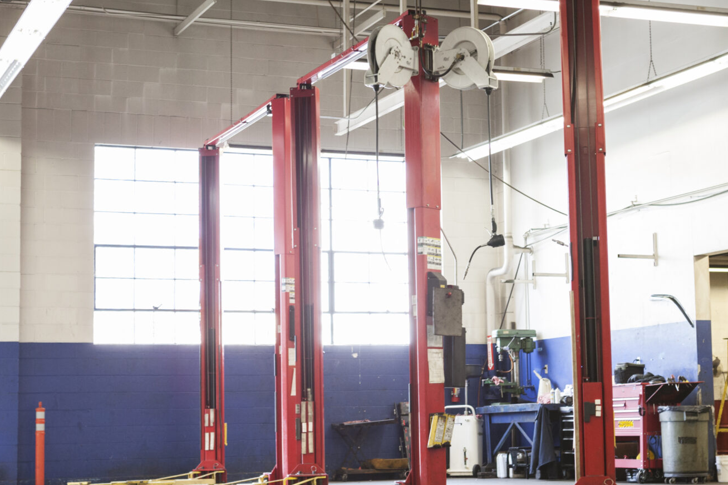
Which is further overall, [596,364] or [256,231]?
[256,231]

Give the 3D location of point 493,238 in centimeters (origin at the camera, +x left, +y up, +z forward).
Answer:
(-155, 5, 1489)

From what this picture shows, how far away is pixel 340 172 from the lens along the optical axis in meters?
19.2

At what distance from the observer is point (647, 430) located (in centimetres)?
1512

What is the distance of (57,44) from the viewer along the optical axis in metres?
17.5

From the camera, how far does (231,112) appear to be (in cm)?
1836

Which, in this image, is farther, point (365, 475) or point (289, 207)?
point (365, 475)

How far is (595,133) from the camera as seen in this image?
338 inches

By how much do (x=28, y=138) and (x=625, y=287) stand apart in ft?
27.5

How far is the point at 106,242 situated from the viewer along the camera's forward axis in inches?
693

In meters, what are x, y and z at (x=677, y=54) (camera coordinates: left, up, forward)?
(-3.95, 2.37, 15.53)

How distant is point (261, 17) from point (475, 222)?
15.2 feet

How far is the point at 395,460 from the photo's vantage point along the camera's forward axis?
18264mm

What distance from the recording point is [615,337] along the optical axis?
17.0 meters

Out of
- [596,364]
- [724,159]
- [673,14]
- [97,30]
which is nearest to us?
[596,364]

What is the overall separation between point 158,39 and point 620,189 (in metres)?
6.88

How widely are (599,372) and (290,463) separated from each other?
514 cm

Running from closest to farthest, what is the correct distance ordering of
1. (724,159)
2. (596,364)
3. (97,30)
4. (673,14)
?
1. (596,364)
2. (673,14)
3. (724,159)
4. (97,30)

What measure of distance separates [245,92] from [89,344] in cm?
427

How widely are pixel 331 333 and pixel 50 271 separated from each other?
4.15 metres

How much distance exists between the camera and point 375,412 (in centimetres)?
1856

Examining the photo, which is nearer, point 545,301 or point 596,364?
point 596,364

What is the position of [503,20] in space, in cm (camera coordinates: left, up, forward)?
(-182, 290, 1618)
